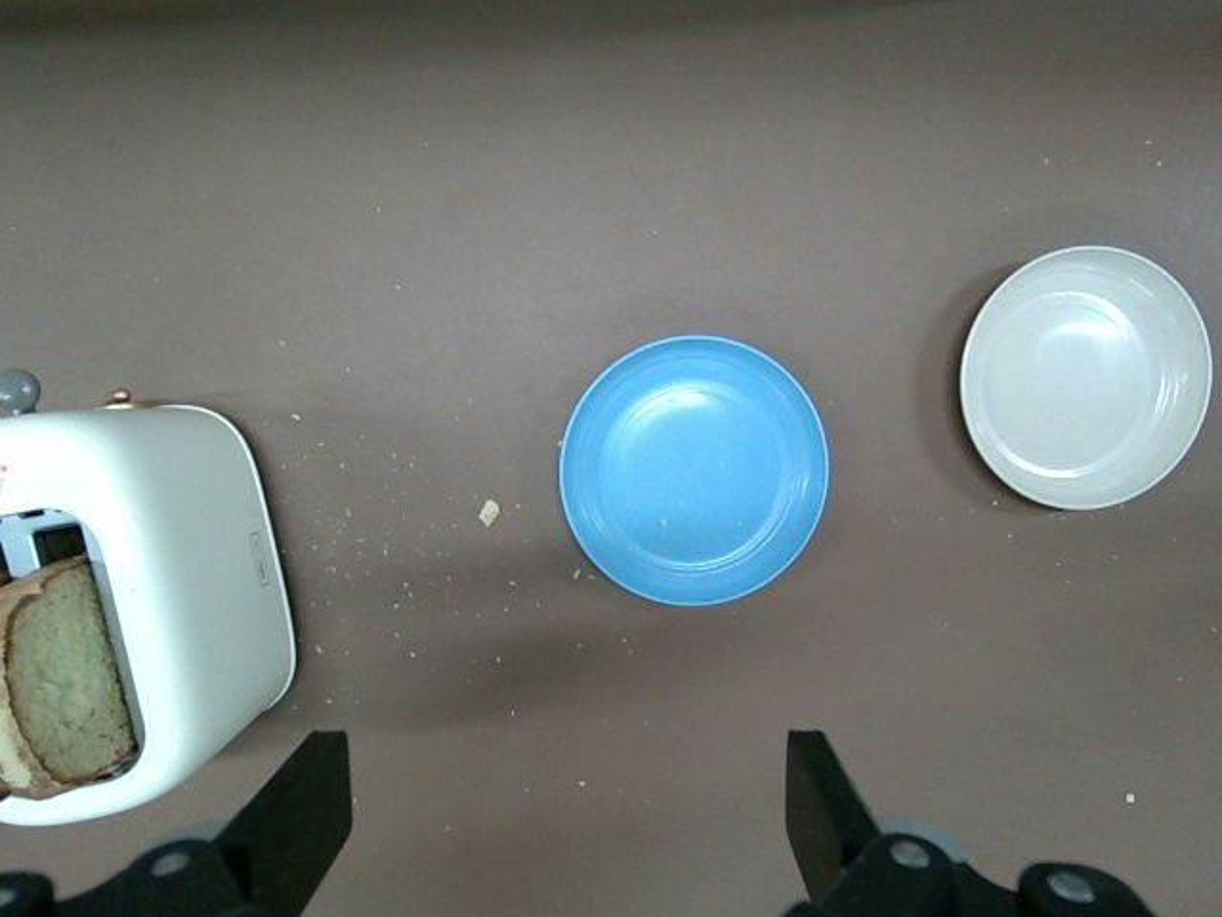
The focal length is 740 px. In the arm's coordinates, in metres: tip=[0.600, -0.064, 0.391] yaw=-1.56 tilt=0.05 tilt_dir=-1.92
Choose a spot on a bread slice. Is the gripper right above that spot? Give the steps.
Bread slice: at (65, 717)
Going straight down, the gripper lands at: (580, 497)
Offset right in the picture ≈ -0.249 m
Offset up in the picture ≈ -0.074 m
Picture right, in the arm's axes = (cos(yaw), sin(yaw)) = (cos(-1.56), sin(-1.56)) = (0.011, -1.000)
Picture up, in the arm's axes = (-sin(yaw), cos(yaw)) = (1.000, 0.011)
Move = offset right × picture right + offset up × picture up = -0.249 × (0.011, -1.000) + (-0.074) × (1.000, 0.011) = (-0.077, 0.248) m
Target = tip + move = (0.600, -0.064) + (-0.077, 0.248) = (0.523, 0.184) m
Length of the move = √((-0.077)² + 0.248²) = 0.260 m
Lined up (within 0.02 m)? 0.260 ≥ 0.02, so no
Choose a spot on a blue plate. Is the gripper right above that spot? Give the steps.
Blue plate: at (694, 457)
Going straight down, the gripper lands at: (580, 497)
Offset right in the picture ≈ 0.085 m
Offset up in the picture ≈ 0.026 m
Picture right, in the arm's axes = (cos(yaw), sin(yaw)) = (cos(-1.56), sin(-1.56)) = (0.011, -1.000)
Picture up, in the arm's axes = (-sin(yaw), cos(yaw)) = (1.000, 0.011)
Move = offset right × picture right + offset up × picture up = 0.085 × (0.011, -1.000) + 0.026 × (1.000, 0.011) = (0.027, -0.085) m
Target = tip + move = (0.600, -0.064) + (0.027, -0.085) = (0.627, -0.149) m
Length of the move = √(0.027² + (-0.085)²) = 0.089 m
Lined up (within 0.02 m)? 0.089 ≥ 0.02, so no
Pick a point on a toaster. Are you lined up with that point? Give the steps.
Toaster: at (149, 491)
Going straight down, the gripper lands at: (580, 497)
Offset right in the picture ≈ -0.233 m
Offset up in the picture ≈ 0.028 m
Picture right, in the arm's axes = (cos(yaw), sin(yaw)) = (cos(-1.56), sin(-1.56)) = (0.011, -1.000)
Picture up, in the arm's axes = (-sin(yaw), cos(yaw)) = (1.000, 0.011)
Move = offset right × picture right + offset up × picture up = -0.233 × (0.011, -1.000) + 0.028 × (1.000, 0.011) = (0.025, 0.233) m
Target = tip + move = (0.600, -0.064) + (0.025, 0.233) = (0.625, 0.169) m
Length of the move = √(0.025² + 0.233²) = 0.234 m
Lined up (within 0.02 m)? 0.234 ≥ 0.02, so no
